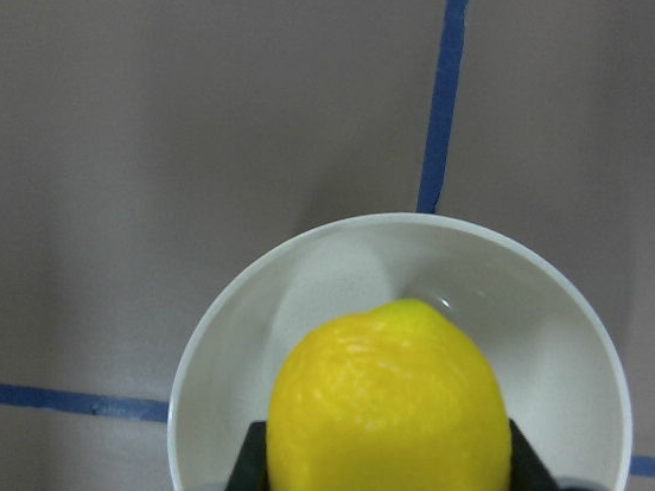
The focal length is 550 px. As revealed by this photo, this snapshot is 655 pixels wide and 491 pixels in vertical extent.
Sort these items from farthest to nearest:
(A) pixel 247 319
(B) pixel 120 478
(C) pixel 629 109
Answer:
(B) pixel 120 478
(C) pixel 629 109
(A) pixel 247 319

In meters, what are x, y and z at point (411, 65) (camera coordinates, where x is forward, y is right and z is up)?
(0.232, 0.035, 0.076)

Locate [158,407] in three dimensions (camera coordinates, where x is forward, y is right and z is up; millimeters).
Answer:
(253, -77, -74)

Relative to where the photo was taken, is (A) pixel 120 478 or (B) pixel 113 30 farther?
(A) pixel 120 478

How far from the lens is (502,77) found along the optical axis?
0.23 meters

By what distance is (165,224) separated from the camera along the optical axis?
0.24 m

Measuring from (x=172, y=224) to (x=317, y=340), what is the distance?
0.379ft

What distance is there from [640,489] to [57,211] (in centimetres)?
29.2

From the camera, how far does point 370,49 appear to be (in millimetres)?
232

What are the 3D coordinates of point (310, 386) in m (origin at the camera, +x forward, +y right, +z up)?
(0.144, -0.004, -0.037)

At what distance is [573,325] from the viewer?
0.598 feet

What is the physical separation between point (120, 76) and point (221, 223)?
75 mm

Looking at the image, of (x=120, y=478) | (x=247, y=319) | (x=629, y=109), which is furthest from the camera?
(x=120, y=478)

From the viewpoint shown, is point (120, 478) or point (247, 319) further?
point (120, 478)

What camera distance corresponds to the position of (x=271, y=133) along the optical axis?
237 millimetres

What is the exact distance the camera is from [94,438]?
256 millimetres

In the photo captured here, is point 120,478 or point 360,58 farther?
point 120,478

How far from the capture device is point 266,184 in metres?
0.24

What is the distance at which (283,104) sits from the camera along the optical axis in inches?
9.28

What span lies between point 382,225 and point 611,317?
0.13 meters

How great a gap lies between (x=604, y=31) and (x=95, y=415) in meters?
0.28

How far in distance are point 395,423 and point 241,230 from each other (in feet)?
0.42

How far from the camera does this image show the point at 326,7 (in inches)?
9.08
